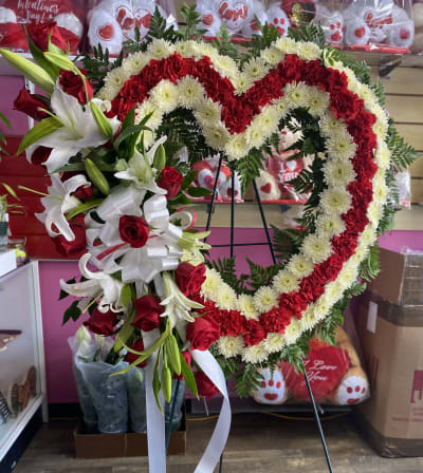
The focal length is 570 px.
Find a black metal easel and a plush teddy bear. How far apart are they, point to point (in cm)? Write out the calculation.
Black metal easel: pixel (274, 261), depth ≈ 120.2 cm
Plush teddy bear: pixel (322, 376), depth ≈ 182.8 cm
Gap across the image ≈ 45.5 cm
Depth gap = 182.8 - 120.2 = 62.6 cm
Straight-line distance = √(gap across the image² + depth gap²) = √(45.5² + 62.6²) = 77.4 cm
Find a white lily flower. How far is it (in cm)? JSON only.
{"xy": [71, 130], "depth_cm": 92.1}
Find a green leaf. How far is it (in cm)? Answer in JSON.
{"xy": [188, 376], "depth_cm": 98.9}
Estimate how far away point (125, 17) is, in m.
1.543
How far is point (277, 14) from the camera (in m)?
1.612
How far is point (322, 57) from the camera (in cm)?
111.8
